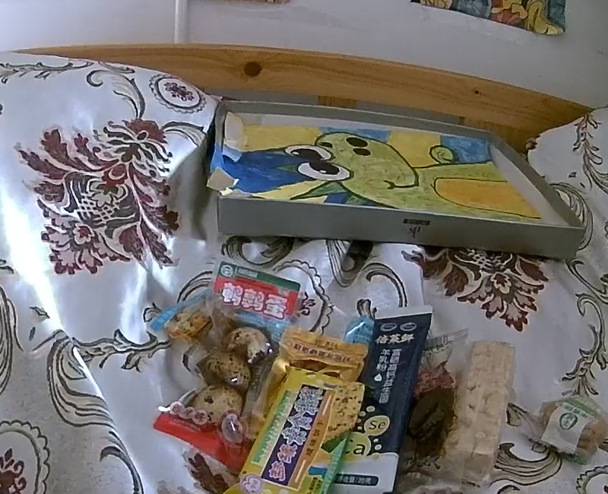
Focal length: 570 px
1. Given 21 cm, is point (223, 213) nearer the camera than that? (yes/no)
No.
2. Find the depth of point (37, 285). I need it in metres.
0.344 m, roughly.
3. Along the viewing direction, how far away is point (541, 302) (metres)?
I'd say 0.463 m.
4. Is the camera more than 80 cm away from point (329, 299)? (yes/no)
No.
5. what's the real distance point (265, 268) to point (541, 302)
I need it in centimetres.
Around 24.3 cm, point to point.
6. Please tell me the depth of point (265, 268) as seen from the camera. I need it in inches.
18.3 in.
